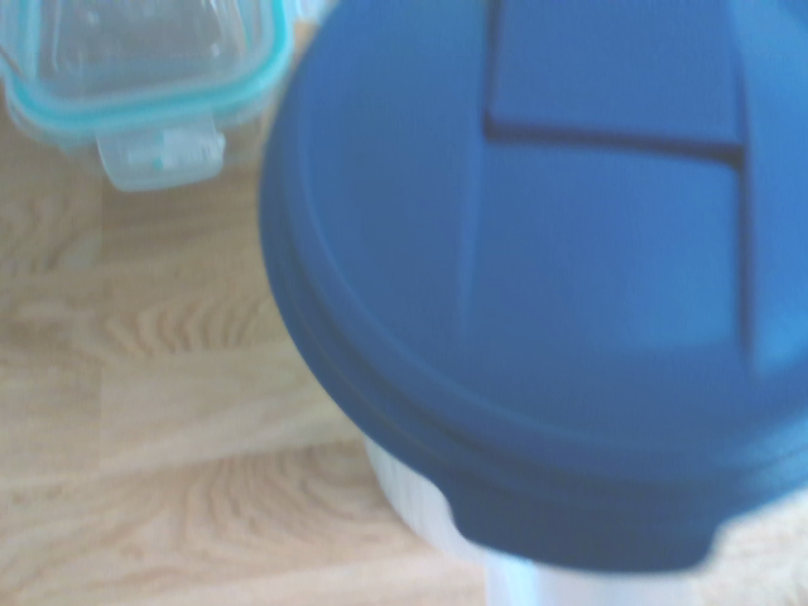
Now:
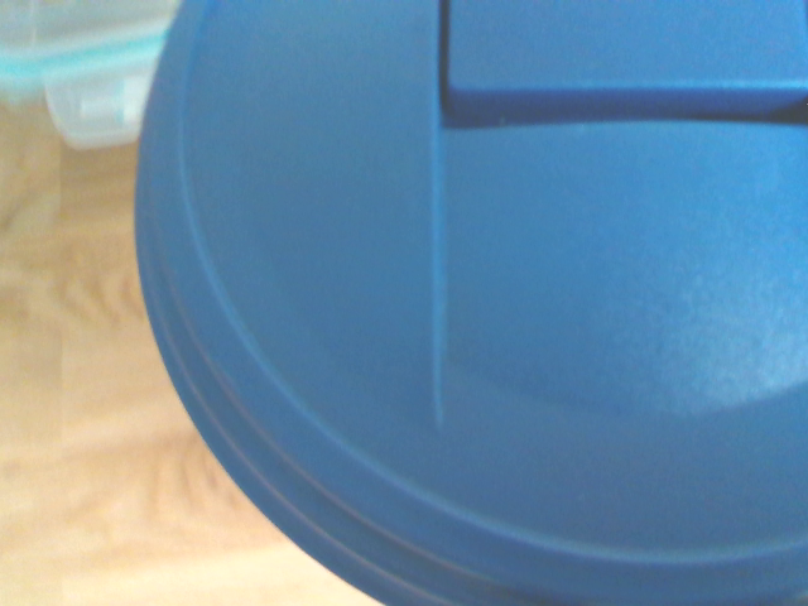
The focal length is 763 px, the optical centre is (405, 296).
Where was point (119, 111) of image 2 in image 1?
[158, 160]
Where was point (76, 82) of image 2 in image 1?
[123, 133]
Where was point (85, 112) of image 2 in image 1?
[130, 160]
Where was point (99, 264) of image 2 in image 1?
[136, 301]
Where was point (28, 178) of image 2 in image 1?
[72, 219]
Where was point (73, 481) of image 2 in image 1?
[108, 506]
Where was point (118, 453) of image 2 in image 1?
[150, 481]
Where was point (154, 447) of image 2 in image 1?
[184, 475]
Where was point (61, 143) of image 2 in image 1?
[104, 187]
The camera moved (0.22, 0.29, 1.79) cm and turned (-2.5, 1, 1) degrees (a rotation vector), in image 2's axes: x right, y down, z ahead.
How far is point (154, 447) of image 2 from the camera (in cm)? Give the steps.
Same point in image 1: (184, 475)
Lens distortion: small
With the camera's turn undone = (184, 475) rotated by (2.5, -1, -1) degrees = (174, 445)
Parallax in x = 174 - 154 = 20 px
Pixels from centre = 174 - 405 = -231 px
Depth = (focal length * move right - pixels from centre * move ahead) / parallax = (763 * 0.22 - (-231) * 1.79) / 20 = (167.86 - (-413.49)) / 20 = 581.35 / 20 = 29.1 cm
